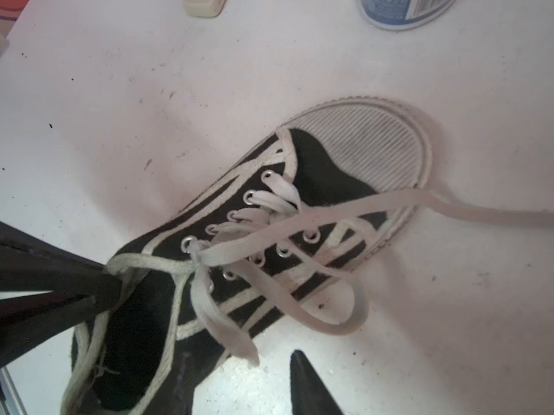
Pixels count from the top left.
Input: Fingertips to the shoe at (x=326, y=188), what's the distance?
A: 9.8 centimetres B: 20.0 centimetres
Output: A
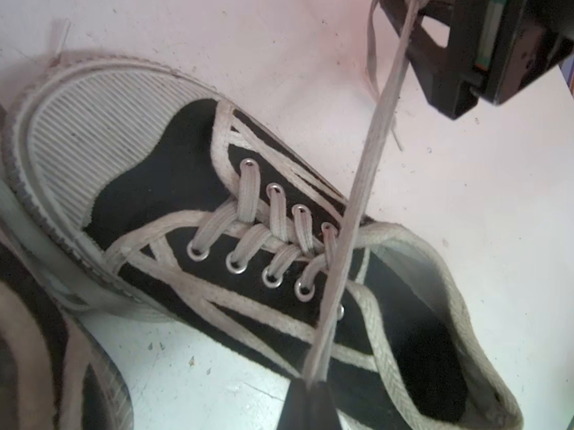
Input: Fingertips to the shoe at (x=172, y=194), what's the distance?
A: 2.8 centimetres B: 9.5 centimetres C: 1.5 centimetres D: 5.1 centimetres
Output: B
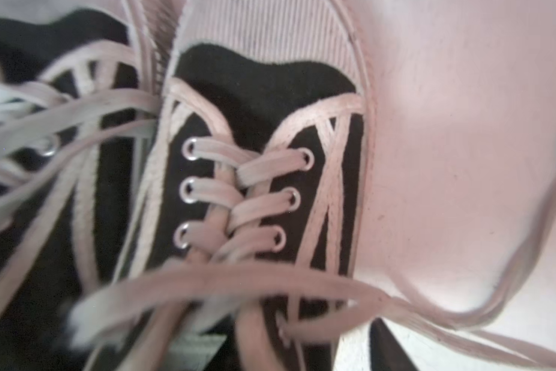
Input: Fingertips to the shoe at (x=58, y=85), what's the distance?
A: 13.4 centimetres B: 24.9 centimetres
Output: A
